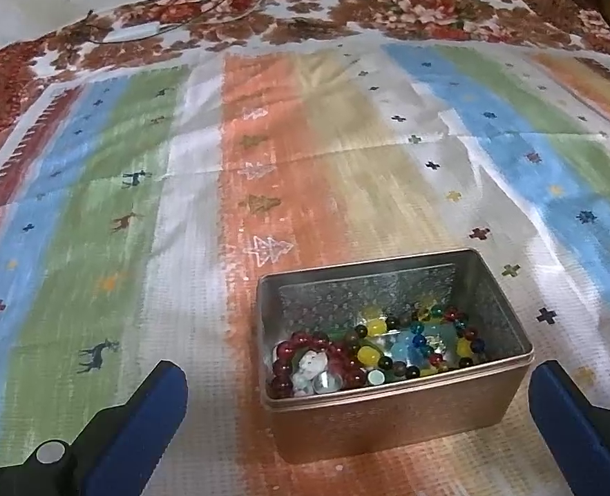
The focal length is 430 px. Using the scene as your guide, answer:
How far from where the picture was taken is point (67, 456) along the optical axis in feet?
0.221

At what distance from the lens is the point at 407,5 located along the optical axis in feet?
3.078

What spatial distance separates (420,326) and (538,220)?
201mm

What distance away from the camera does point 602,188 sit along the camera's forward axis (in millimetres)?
420

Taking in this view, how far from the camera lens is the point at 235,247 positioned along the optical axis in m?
0.369

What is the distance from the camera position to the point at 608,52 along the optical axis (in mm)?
844

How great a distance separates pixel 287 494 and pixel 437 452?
0.091m

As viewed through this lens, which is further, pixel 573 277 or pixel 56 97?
pixel 56 97

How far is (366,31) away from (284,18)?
20.1 cm

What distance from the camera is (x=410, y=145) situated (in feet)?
1.589

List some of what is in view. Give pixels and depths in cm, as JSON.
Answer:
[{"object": "floral blanket", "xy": [419, 14], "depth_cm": 91.8}, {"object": "rectangular metal tin", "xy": [405, 418], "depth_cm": 20.4}, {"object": "striped cloth", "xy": [350, 180], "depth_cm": 44.1}]

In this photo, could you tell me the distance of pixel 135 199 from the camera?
0.433 m

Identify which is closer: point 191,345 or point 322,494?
point 322,494

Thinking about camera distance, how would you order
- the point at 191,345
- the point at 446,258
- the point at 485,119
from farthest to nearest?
the point at 485,119
the point at 191,345
the point at 446,258

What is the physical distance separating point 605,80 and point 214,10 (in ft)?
3.139

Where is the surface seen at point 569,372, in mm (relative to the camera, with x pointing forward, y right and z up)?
(238, 177, -85)

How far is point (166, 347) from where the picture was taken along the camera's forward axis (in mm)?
290

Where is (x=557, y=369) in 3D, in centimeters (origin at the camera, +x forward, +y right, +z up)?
(9.3, 6.5, -3.2)
